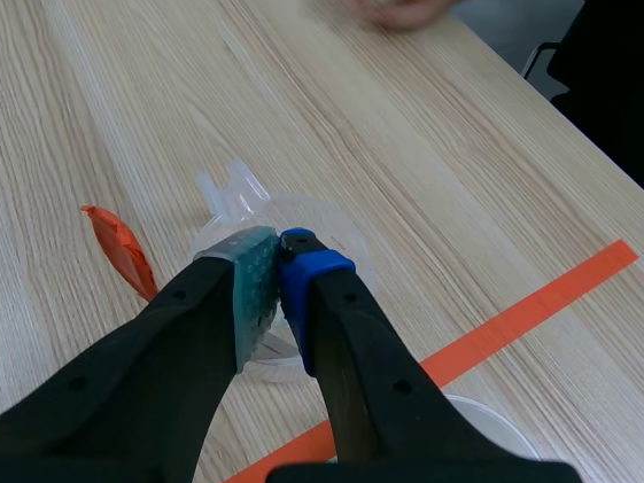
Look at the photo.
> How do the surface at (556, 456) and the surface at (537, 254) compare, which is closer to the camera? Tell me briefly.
Pretty sure it's the surface at (556, 456).
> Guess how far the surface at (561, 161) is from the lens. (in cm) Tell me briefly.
40.2 centimeters.
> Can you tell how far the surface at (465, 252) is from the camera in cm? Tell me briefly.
Around 34.3 centimeters.
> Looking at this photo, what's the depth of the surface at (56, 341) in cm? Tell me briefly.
About 27.9 centimeters from the camera.
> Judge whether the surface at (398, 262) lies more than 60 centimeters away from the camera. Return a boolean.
False
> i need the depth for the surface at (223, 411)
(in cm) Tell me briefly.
The camera is 26.9 centimeters from the surface at (223, 411).
